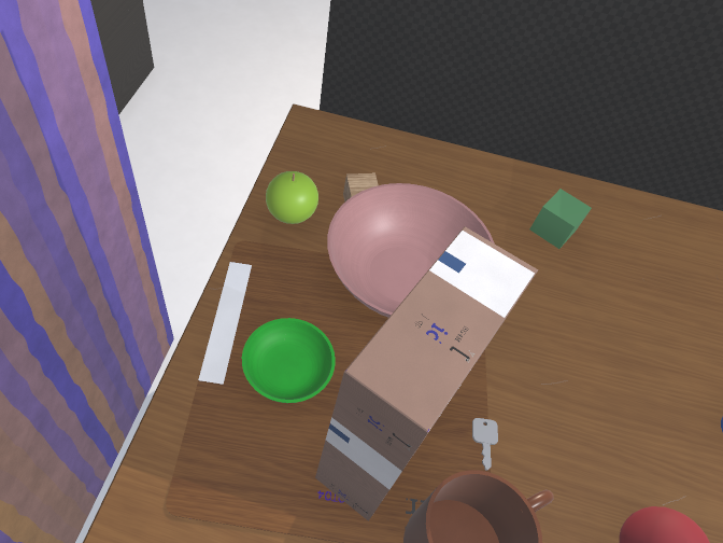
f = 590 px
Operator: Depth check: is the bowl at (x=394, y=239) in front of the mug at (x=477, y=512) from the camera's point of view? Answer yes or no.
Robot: No
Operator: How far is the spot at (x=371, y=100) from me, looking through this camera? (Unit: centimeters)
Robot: 106.3 cm
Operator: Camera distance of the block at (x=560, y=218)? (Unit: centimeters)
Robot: 69.1 cm
